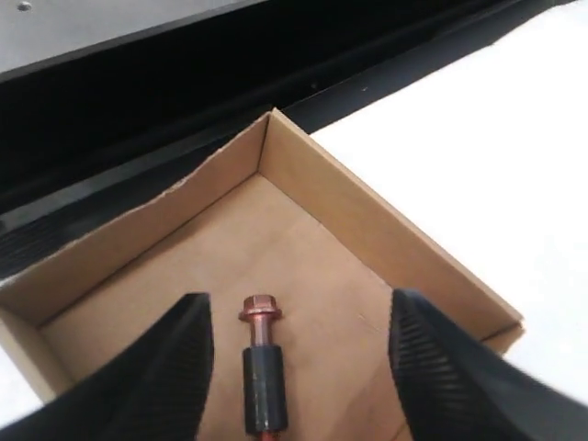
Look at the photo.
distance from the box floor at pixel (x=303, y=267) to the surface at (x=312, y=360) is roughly 0.046 m
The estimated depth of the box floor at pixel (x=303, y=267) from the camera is 0.235 m.
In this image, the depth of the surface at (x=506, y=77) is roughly 0.337 m.
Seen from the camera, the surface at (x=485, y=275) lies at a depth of 0.255 m.
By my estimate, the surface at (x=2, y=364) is 0.191 m from the camera.
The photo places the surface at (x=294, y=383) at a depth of 0.208 m.
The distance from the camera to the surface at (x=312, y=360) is 0.214 m.
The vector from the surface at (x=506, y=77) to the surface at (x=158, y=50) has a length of 0.248 m.
